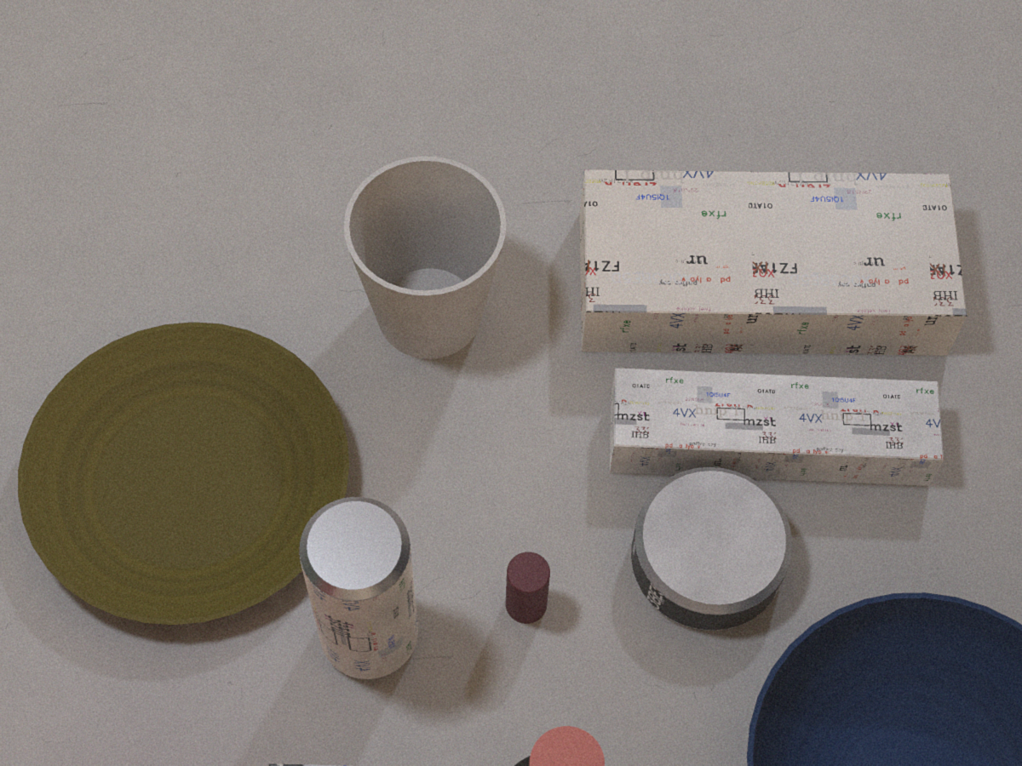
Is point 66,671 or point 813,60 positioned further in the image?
point 813,60

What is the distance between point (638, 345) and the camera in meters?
1.062

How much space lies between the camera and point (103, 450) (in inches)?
40.61

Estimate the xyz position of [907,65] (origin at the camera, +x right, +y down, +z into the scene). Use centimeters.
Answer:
(25.2, -20.3, 116.4)

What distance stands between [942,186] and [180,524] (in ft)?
1.570

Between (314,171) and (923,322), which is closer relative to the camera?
(923,322)

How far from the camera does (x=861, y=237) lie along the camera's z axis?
3.441ft

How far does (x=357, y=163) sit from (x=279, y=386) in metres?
0.165

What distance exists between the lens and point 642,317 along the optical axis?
1.030 m

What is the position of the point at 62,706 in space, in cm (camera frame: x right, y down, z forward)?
(-23.8, 17.2, 97.1)

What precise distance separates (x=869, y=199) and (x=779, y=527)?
209 mm

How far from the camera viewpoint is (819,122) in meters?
1.144

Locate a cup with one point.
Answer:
(426, 249)

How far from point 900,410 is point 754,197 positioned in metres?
0.151

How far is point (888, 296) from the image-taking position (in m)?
1.032

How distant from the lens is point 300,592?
1001 mm

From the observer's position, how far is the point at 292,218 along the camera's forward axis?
1.107m

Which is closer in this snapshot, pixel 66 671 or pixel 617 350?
pixel 66 671

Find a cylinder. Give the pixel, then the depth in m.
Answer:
(527, 587), 0.951 m
